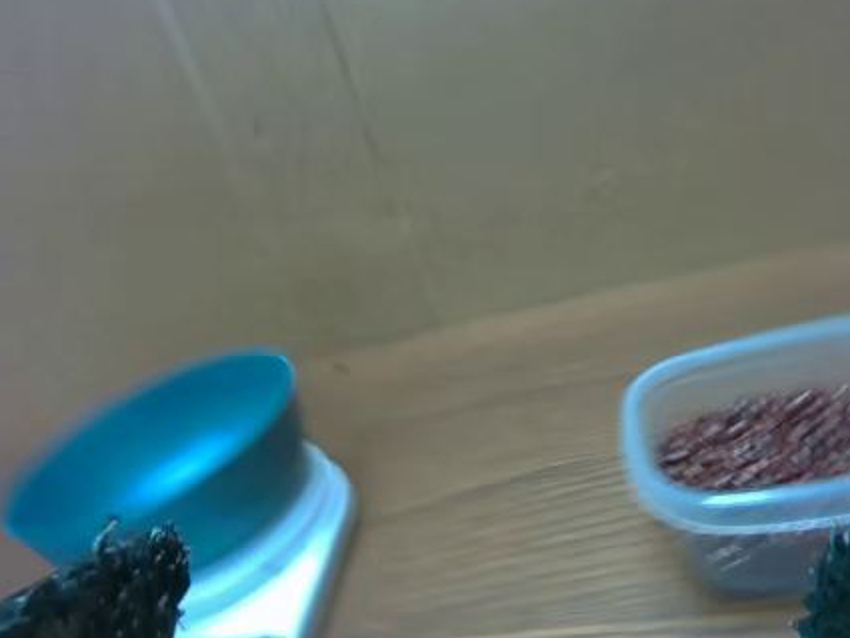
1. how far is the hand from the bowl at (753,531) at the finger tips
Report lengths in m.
0.178m from the fingertips.
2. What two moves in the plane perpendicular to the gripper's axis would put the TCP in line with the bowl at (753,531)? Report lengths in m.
Go 0.092m to the right and 0.098m down.
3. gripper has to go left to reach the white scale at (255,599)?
Yep.
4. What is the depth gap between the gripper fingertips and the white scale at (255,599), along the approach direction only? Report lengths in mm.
180mm along the approach axis.
